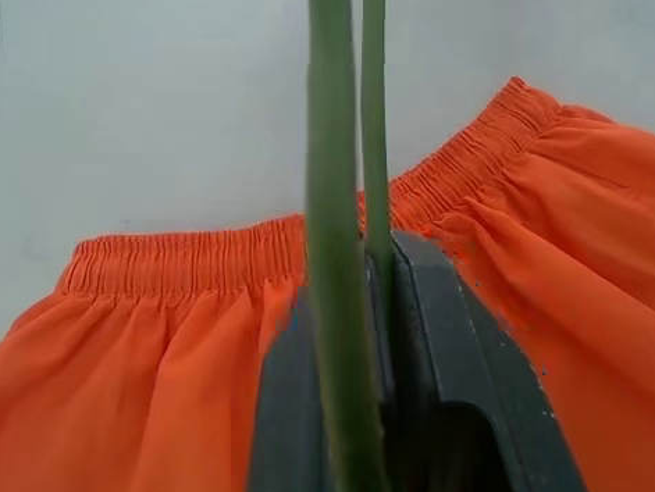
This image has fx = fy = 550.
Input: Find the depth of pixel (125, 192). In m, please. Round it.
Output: 0.28 m
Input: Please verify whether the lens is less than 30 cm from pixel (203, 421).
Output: yes
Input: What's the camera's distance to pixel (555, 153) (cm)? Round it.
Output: 22 cm
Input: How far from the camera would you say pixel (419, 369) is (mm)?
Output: 64 mm
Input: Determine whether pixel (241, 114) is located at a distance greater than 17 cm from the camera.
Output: yes
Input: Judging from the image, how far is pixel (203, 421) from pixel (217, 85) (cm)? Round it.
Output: 19 cm
